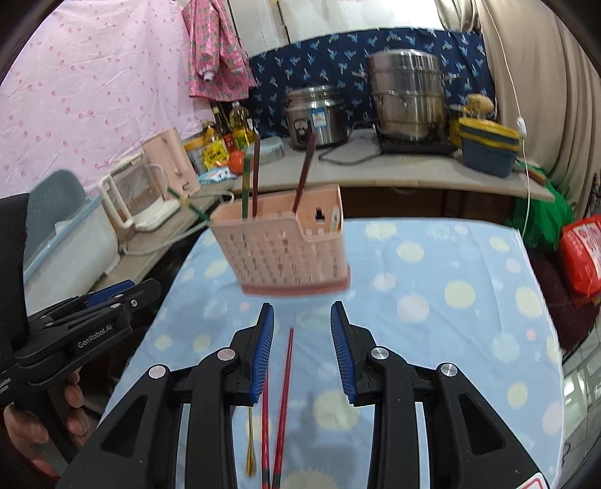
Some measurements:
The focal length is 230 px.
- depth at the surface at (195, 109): 91 centimeters.
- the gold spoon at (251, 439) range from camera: 20 centimeters.
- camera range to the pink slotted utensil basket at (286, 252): 31 centimeters.
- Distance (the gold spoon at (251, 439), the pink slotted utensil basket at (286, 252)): 25 centimeters.
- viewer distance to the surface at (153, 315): 64 centimeters.
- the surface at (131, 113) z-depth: 60 centimeters.
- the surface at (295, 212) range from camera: 32 centimeters.
